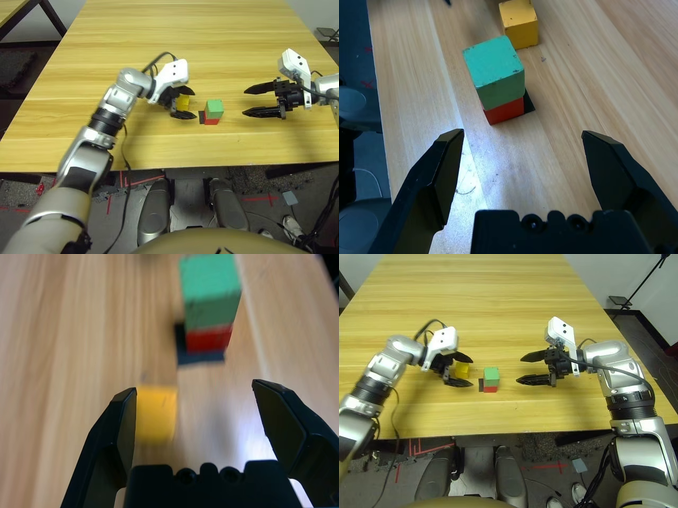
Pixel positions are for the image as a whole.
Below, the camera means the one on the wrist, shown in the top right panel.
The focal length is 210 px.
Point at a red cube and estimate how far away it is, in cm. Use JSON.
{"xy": [504, 111], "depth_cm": 21.1}
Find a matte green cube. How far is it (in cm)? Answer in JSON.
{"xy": [495, 71], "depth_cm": 16.6}
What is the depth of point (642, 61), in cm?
23.7
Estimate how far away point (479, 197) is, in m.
0.201
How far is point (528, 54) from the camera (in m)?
0.262
